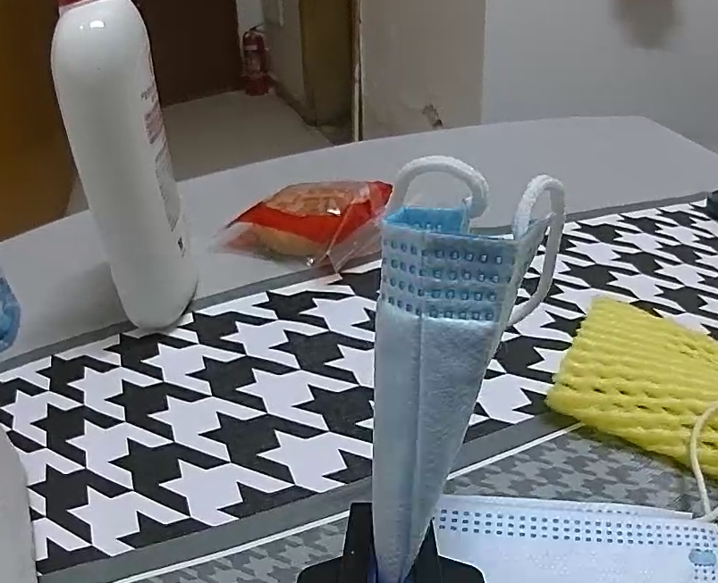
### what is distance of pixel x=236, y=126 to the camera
approx. 2.89 m

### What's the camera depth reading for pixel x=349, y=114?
approx. 2.70 m

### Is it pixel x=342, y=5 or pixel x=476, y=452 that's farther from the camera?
pixel x=342, y=5

